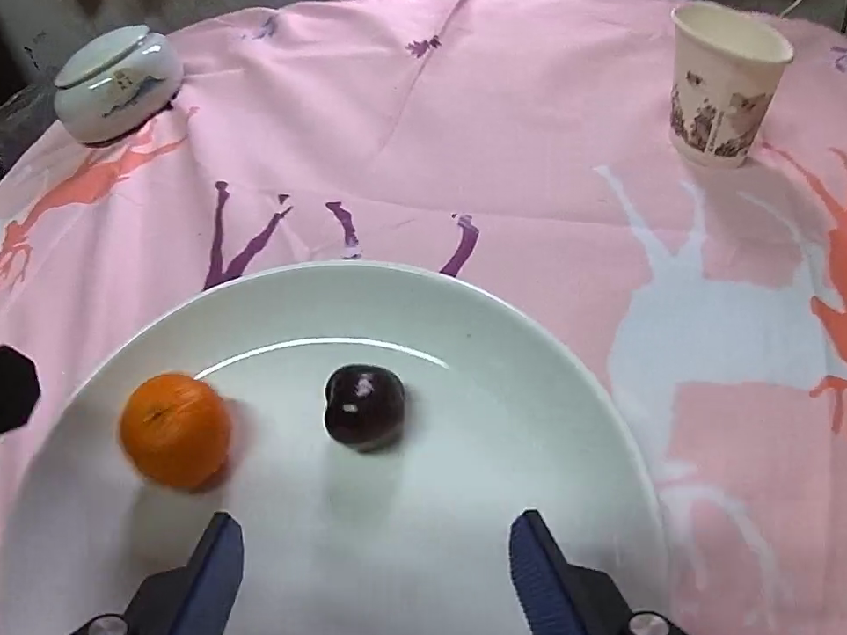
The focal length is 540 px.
Q: For an observer opposite the camera and looking at it, does the paper cup appear to the left of the dark plum?
A: yes
Q: Measuring how far the paper cup is from the dark plum, with the tape's end hooked on the paper cup, which way does the tape run across the photo: left or right?
A: left
Q: If you pan a magnifier downward starting at the photo's top edge, which of the paper cup or the dark plum does it pass over first?
A: the paper cup
